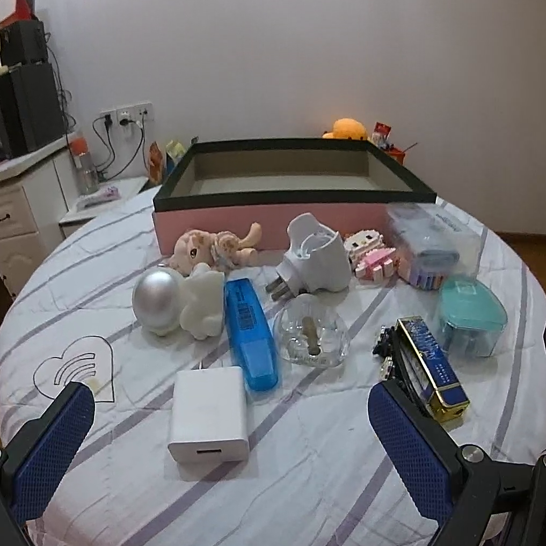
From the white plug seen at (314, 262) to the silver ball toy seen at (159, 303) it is 4.5 inches.
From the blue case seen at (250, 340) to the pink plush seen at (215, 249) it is 3.6 inches.
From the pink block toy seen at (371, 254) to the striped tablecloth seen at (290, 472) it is 7.5 inches.
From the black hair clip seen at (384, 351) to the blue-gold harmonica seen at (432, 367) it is 1.4 inches.
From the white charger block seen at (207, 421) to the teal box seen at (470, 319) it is 6.9 inches.
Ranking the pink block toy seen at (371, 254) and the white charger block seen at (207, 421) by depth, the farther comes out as the pink block toy.
